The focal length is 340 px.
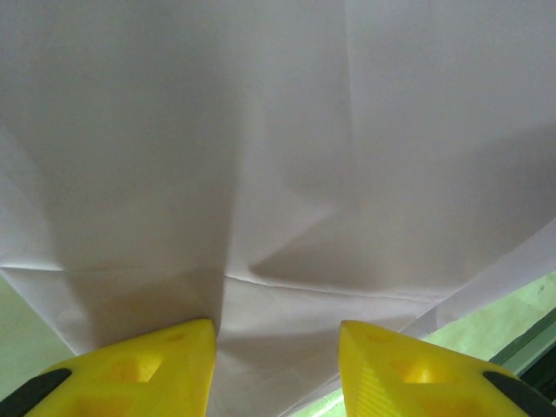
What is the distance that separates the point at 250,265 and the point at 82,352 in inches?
1.77

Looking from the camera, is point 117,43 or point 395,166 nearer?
point 117,43

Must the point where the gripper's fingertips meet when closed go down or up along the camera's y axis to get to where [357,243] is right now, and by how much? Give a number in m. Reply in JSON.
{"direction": "up", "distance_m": 0.024}

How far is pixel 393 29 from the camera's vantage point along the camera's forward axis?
0.295 feet

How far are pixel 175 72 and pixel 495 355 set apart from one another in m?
0.257

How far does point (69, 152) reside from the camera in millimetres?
67

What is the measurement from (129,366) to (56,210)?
0.036m

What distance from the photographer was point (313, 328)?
11.1 cm

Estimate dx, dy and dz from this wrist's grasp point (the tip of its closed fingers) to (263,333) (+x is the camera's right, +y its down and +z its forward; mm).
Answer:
(-3, 2, 8)

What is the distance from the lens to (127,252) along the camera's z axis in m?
0.077

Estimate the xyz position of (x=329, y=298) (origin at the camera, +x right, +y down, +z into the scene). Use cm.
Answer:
(1.9, 2.8, 11.1)

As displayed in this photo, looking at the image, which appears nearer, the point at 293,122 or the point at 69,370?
the point at 69,370

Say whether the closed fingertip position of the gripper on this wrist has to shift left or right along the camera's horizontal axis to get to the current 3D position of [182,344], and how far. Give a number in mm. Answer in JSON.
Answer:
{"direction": "left", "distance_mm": 21}

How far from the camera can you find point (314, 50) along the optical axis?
82 mm

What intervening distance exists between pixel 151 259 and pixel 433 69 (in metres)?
0.097

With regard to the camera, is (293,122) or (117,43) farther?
(293,122)

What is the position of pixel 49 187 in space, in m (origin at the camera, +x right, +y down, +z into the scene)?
(-0.044, -0.005, 0.067)

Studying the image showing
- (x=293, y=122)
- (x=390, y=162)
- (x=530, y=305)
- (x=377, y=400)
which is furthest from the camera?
(x=530, y=305)

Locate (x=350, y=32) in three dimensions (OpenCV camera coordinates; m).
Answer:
(0.020, -0.045, 0.085)

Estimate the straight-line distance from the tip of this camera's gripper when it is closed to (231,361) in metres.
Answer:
0.019

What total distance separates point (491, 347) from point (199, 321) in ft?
0.690

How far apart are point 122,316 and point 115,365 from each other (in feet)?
0.047

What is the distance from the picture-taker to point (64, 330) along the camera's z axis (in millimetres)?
77

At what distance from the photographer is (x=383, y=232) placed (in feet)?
0.375

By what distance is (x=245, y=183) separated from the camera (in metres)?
0.084

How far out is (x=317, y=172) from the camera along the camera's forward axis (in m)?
0.094

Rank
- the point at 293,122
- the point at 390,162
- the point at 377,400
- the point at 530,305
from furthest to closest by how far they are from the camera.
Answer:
1. the point at 530,305
2. the point at 390,162
3. the point at 293,122
4. the point at 377,400
